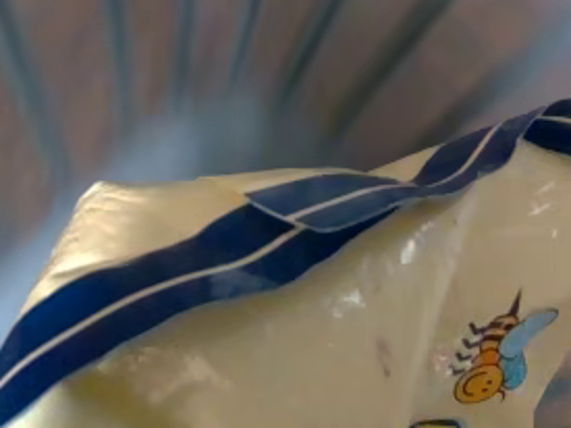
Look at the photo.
Looking at this photo, what's the depth of the surface at (3, 67) in cm? Answer in JSON. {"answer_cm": 19.1}
Which sits in front relative to the camera, the surface at (30, 104) or the surface at (484, 92)? Answer in JSON. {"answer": "surface at (30, 104)"}
what is distance of the surface at (214, 107) to the camera
Answer in cm. Answer in JSON. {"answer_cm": 34.3}
Measure the straight-line distance from the surface at (3, 67) to the surface at (44, 146). Answer in cm. Answer in JSON. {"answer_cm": 5.8}
What is the distance between the camera and the surface at (44, 146) in cm? Answer in JSON. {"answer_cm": 24.5}
